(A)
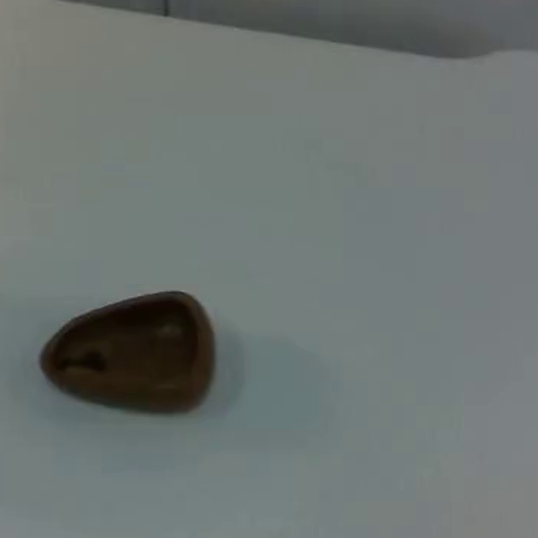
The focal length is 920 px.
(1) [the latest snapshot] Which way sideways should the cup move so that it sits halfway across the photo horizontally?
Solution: right
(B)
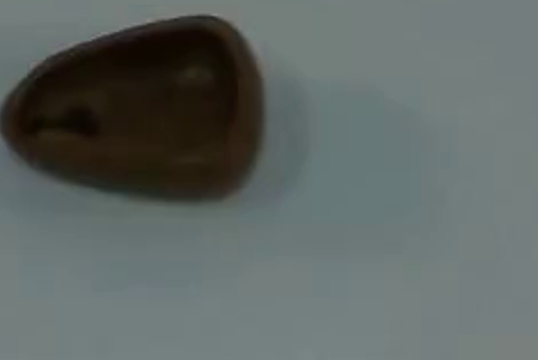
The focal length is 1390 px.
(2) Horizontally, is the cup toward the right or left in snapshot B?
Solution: left
